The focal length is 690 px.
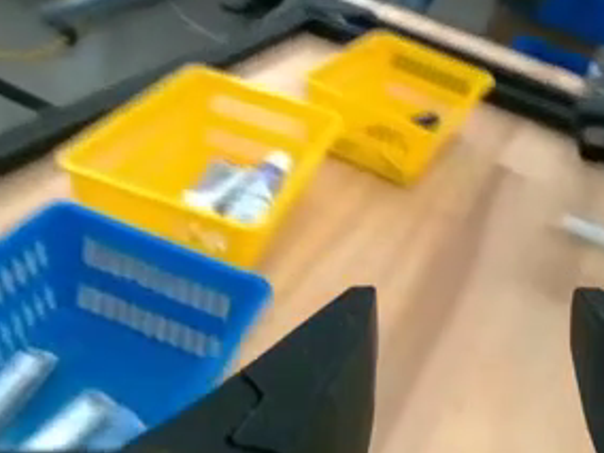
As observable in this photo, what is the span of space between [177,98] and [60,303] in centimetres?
16.8

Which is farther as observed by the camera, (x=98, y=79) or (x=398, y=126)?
(x=98, y=79)

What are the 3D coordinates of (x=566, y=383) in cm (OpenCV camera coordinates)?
(15.0, 9.0, 37.5)

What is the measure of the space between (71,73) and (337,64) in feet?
6.790

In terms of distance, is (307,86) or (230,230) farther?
(307,86)

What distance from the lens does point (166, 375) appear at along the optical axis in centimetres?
33.7

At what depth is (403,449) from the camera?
0.325 metres

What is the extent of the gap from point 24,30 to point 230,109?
2.389 m

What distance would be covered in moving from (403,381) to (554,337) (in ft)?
0.365

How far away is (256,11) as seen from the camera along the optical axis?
3.103m

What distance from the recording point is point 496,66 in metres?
0.725

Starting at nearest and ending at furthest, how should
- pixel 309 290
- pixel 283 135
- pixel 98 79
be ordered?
1. pixel 309 290
2. pixel 283 135
3. pixel 98 79

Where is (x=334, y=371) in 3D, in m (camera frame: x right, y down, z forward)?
(0.004, 0.016, 0.078)

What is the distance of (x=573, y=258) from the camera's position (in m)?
0.476

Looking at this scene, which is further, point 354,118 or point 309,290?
point 354,118

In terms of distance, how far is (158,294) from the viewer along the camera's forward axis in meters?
0.339

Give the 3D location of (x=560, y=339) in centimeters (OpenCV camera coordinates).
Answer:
(15.8, 6.9, 40.5)

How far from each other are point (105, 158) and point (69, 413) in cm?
15.1

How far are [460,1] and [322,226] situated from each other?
8.137ft

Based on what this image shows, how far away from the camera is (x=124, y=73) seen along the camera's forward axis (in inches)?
97.40

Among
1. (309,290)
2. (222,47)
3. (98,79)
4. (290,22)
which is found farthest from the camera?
(98,79)

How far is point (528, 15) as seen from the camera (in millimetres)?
2089

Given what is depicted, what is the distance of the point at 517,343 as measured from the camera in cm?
39.6
